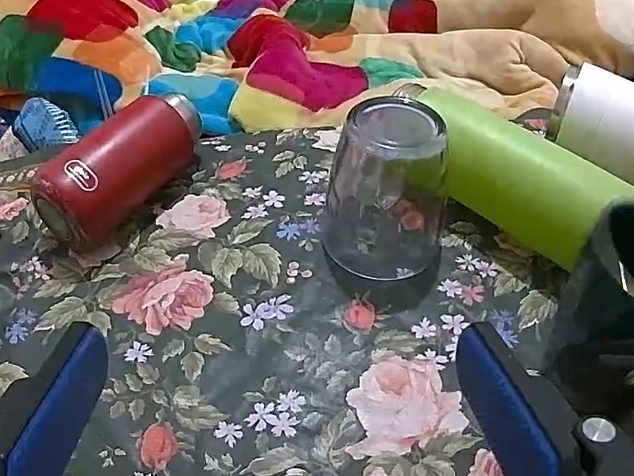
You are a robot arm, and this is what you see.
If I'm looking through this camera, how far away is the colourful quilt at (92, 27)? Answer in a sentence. I'd say 63.8 cm.
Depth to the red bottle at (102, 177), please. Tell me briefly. Looks like 27.8 cm.
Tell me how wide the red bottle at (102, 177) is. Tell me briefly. 5.6 cm
